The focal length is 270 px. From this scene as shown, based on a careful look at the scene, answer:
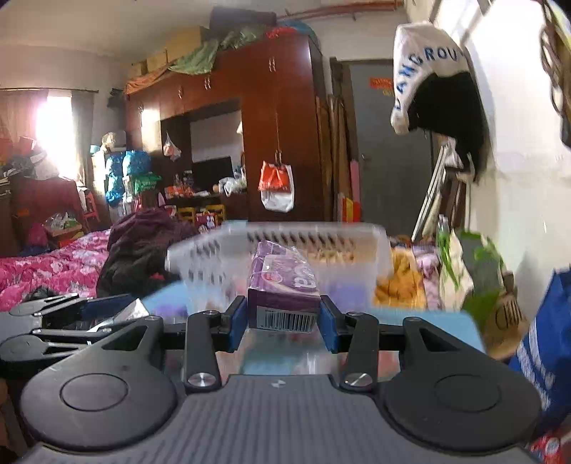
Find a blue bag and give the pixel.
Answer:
[546,343]

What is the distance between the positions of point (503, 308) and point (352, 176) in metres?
2.174

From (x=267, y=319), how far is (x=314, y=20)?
11.362 feet

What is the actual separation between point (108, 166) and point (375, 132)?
3207 mm

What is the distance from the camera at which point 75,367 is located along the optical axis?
0.049 m

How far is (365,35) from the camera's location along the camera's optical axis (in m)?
2.226

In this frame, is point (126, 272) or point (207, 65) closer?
point (126, 272)

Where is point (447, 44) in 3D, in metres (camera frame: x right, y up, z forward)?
(0.841, 0.993, 0.880)

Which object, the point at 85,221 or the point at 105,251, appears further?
the point at 85,221

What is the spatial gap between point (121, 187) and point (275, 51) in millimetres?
2406

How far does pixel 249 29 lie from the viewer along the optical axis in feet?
7.066

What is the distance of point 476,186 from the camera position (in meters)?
1.109

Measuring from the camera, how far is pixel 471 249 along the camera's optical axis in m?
0.654

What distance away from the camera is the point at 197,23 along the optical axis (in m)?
2.431

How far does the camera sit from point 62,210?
226.3cm

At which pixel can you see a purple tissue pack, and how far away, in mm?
(284,286), 132 mm

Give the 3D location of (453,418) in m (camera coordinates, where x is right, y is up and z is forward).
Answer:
(0.036, -0.038, 0.038)

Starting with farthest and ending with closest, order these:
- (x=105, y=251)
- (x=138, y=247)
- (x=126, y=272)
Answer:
1. (x=105, y=251)
2. (x=138, y=247)
3. (x=126, y=272)

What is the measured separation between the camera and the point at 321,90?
7.829ft
